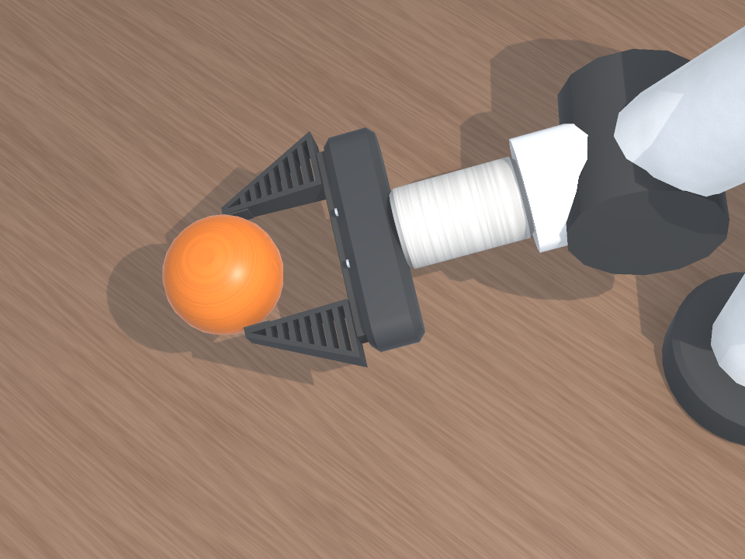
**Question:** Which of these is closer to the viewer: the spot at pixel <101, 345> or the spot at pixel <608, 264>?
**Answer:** The spot at pixel <608, 264> sits closer.

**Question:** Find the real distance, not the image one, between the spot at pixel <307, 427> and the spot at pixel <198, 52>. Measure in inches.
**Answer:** roughly 13.4 inches

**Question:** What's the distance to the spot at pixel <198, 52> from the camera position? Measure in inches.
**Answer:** Roughly 36.1 inches.

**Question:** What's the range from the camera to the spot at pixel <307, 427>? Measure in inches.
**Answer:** Roughly 29.8 inches from the viewpoint.

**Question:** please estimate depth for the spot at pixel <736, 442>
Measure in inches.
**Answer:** Maybe 29.8 inches.

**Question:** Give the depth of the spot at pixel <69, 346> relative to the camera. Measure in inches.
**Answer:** Somewhere near 30.8 inches.

